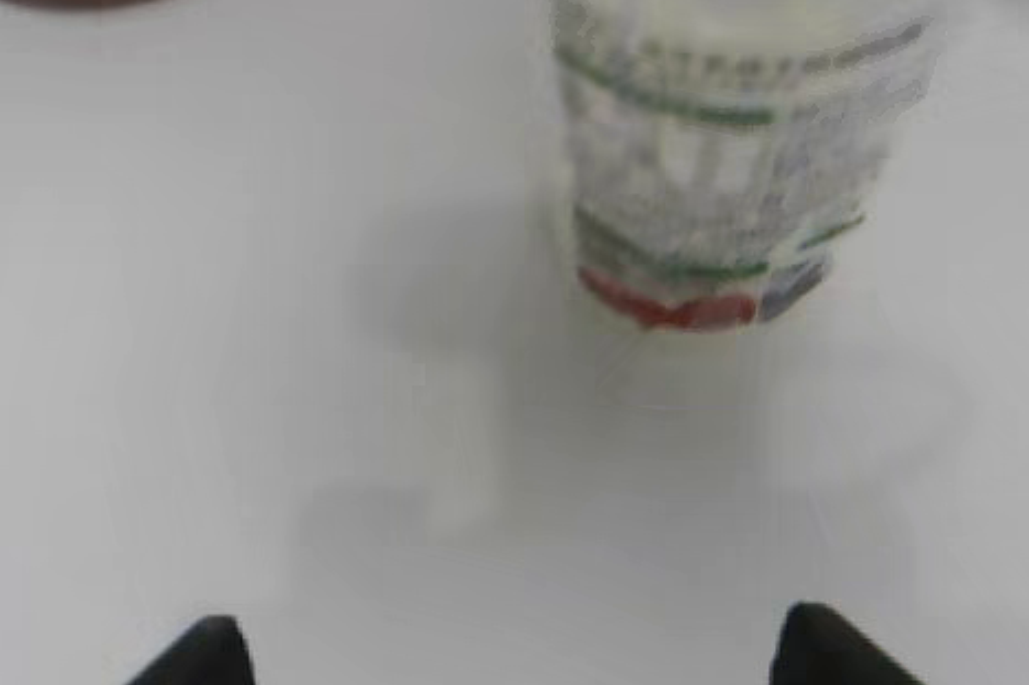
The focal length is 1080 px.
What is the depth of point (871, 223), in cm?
19.0
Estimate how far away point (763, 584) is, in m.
0.178
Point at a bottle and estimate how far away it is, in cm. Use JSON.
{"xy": [734, 168], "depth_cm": 11.8}
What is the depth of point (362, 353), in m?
0.190
